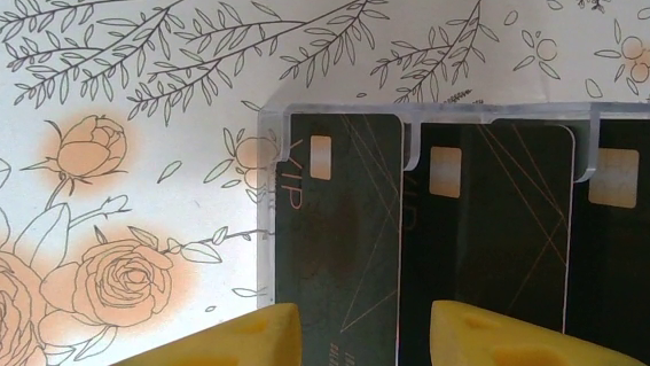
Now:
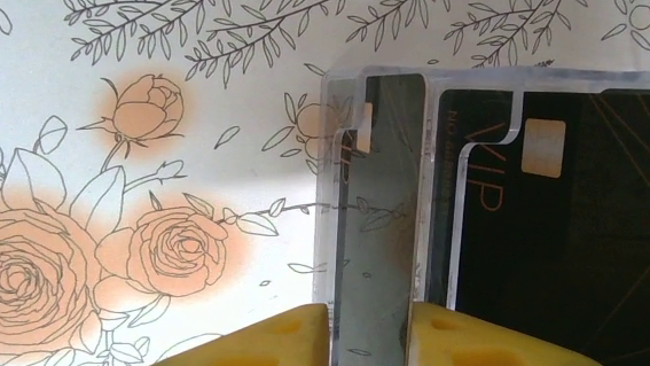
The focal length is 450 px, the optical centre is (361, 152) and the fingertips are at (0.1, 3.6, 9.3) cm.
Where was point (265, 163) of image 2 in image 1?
[207, 194]
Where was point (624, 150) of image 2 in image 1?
[506, 172]
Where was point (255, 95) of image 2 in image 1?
[195, 132]
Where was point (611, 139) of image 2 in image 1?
[496, 163]
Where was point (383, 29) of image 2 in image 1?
[314, 67]
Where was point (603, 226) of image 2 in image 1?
[493, 238]
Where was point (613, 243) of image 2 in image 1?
[502, 253]
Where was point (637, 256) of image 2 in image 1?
[520, 263]
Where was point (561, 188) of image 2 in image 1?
[460, 207]
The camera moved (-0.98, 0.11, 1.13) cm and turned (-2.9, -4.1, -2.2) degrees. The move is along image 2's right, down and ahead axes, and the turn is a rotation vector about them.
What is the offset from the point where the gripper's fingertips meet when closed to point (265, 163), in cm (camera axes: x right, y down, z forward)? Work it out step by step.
In image 1: (207, 194)
Lens distortion: small
With the camera's turn undone = (207, 194) rotated by (2.9, 4.1, 2.2) degrees = (242, 165)
Disparity in x = 242 - 265 = -23 px
Pixels from centre = 242 - 361 = -119 px
Depth = (focal length × move right - pixels from centre × move ahead) / disparity = (450 × (-0.98) - (-119) × 1.13) / (-23) = (-441 - (-134.47)) / (-23) = -306.53 / (-23) = 13.3 cm
Right of the camera = (x - centre x) × depth / focal length = (265 - 361) × 13.3 / 450 = -2.8 cm
Down from the camera = (y - centre y) × depth / focal length = (163 - 152) × 13.3 / 450 = 0.3 cm
Offset = (right, down, depth) - fingertips = (-2.8, 0.3, 13.3) - (0.1, 3.6, 9.3) = (-2.9, -3.3, 4.0) cm
Would the fingertips close on that exact spot? no
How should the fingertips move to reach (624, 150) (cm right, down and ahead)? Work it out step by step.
In image 1: (506, 172)
Lens distortion: small
With the camera's turn undone = (506, 172) rotated by (2.9, 4.1, 2.2) degrees = (542, 156)
Disparity in x = 542 - 624 = -82 px
Pixels from centre = 542 - 361 = 181 px
Depth = (focal length × move right - pixels from centre × move ahead) / disparity = (450 × (-0.98) - 181 × 1.13) / (-82) = (-441 - 204.53) / (-82) = -645.53 / (-82) = 7.9 cm
Right of the camera = (x - centre x) × depth / focal length = (624 - 361) × 7.9 / 450 = 4.6 cm
Down from the camera = (y - centre y) × depth / focal length = (150 - 152) × 7.9 / 450 = 0.0 cm
Offset = (right, down, depth) - fingertips = (4.6, 0.0, 7.9) - (0.1, 3.6, 9.3) = (4.5, -3.6, -1.4) cm
Would the fingertips close on that exact spot? no
